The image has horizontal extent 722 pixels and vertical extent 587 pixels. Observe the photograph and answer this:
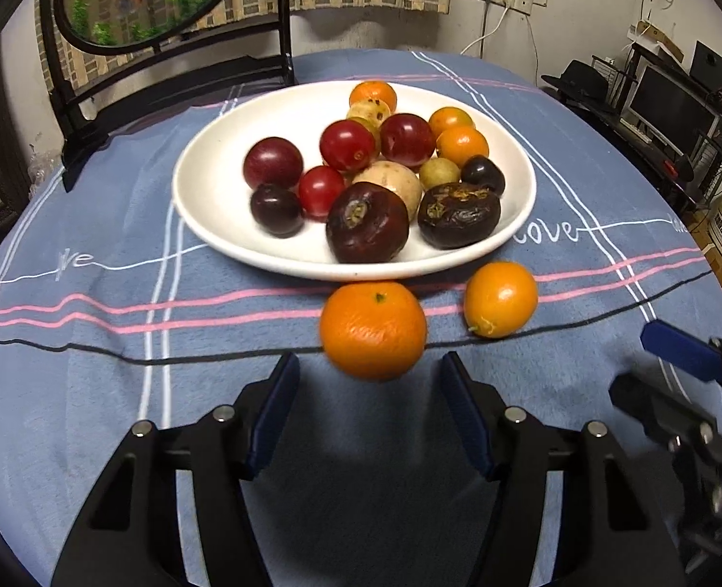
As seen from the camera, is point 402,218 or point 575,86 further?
point 575,86

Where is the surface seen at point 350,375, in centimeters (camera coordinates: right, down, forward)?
(-0.4, 3.3, 11.7)

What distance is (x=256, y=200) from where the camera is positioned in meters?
0.146

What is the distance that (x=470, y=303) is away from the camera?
129 mm

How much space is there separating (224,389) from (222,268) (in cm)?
6.9

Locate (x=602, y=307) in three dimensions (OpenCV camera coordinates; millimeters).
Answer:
(153, 11, 142)

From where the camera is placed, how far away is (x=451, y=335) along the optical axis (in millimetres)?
138

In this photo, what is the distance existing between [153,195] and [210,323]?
0.146 m

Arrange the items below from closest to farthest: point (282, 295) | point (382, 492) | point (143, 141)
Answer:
point (382, 492), point (282, 295), point (143, 141)

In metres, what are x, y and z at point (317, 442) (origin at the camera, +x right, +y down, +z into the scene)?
(-0.018, 0.062, 0.112)

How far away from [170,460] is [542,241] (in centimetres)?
22.3

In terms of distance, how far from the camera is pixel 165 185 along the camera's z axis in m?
0.198

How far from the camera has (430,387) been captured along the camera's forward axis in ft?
0.409

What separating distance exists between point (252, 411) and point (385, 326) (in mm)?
56

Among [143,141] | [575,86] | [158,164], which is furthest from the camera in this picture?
[575,86]

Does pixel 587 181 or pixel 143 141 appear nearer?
pixel 587 181

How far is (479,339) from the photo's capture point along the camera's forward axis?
136 millimetres

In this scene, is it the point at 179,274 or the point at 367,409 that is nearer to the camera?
the point at 367,409

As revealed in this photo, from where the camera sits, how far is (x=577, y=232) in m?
0.176

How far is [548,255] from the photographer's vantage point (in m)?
0.164

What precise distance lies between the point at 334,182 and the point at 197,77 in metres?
0.314

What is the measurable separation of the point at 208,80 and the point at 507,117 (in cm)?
37.3

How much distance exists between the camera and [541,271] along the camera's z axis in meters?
0.158
